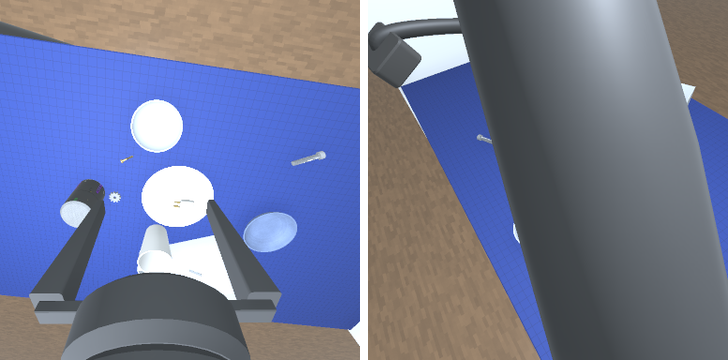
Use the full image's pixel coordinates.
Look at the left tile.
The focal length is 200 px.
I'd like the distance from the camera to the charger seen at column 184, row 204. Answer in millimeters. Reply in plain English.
The estimated depth of the charger seen at column 184, row 204 from the camera is 541 millimeters.
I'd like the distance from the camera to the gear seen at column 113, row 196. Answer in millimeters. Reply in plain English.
The estimated depth of the gear seen at column 113, row 196 from the camera is 527 millimeters.
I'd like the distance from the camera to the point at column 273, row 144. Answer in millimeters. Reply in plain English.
The estimated depth of the point at column 273, row 144 from the camera is 505 millimeters.
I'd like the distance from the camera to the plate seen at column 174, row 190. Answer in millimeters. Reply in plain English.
The estimated depth of the plate seen at column 174, row 190 from the camera is 537 millimeters.
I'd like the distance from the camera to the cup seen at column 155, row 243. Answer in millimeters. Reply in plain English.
The estimated depth of the cup seen at column 155, row 243 from the camera is 510 millimeters.
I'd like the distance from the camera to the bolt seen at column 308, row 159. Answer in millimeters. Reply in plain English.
The estimated depth of the bolt seen at column 308, row 159 from the camera is 515 millimeters.
